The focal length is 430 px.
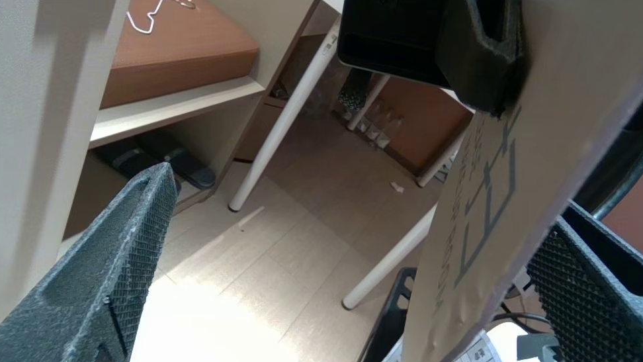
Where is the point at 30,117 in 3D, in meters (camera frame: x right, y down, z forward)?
(-0.285, -0.062, 0.406)

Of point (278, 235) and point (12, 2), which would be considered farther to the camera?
point (278, 235)

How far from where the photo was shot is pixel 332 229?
1518mm

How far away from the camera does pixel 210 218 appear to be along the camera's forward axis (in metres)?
1.272

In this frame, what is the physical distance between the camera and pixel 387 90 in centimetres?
200.3

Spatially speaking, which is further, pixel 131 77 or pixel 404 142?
pixel 404 142

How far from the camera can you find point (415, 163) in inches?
82.99

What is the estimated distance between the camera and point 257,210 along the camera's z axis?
4.573 feet

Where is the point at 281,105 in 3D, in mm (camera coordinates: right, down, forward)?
(-133, -247, 1424)

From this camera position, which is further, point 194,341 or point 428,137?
point 428,137

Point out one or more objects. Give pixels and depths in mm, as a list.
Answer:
- brown shelf (174, 59): 824 mm

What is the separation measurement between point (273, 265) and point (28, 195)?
0.846 meters

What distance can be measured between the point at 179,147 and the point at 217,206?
21.0cm

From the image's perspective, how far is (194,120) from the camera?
1240 millimetres

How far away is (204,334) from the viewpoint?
3.292 feet

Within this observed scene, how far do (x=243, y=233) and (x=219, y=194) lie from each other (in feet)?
0.516

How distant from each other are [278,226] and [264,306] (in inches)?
12.09

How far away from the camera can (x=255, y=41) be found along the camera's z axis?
109.0cm
